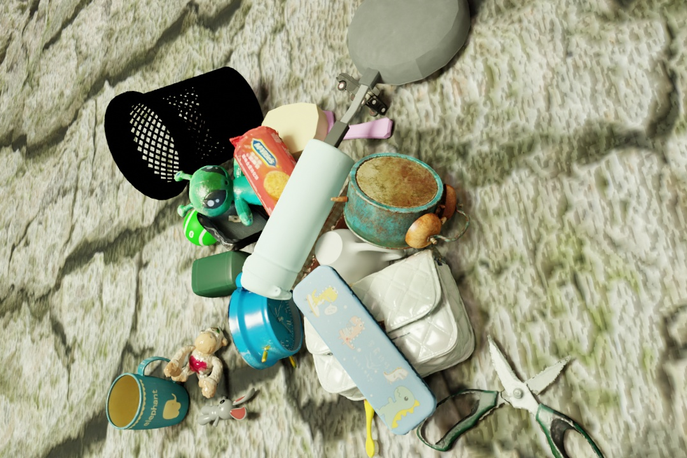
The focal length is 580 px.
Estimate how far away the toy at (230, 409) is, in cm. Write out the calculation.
Edge pixels: (200, 410), (255, 392)
Real size ≈ 8.6 cm
Size in the image = √((255 − 200)² + (410 − 392)²) = 58 px
Depth = focal length × real size / size in the image = 580 × 8.6 / 58 = 86.0 cm
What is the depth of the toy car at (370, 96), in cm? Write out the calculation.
Edge pixels: (338, 75), (385, 113)
Real size ≈ 8.9 cm
Size in the image = √((385 − 338)² + (113 − 75)²) = 60 px
Depth = focal length × real size / size in the image = 580 × 8.9 / 60 = 86.0 cm
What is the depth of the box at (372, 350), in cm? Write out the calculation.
Edge pixels: (306, 276), (420, 423)
Real size ≈ 20.9 cm
Size in the image = √((420 − 306)² + (423 − 276)²) = 186 px
Depth = focal length × real size / size in the image = 580 × 20.9 / 186 = 65.2 cm
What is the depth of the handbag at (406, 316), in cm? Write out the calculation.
Edge pixels: (308, 350), (460, 294)
Real size ≈ 19.6 cm
Size in the image = √((460 − 308)² + (350 − 294)²) = 162 px
Depth = focal length × real size / size in the image = 580 × 19.6 / 162 = 70.2 cm
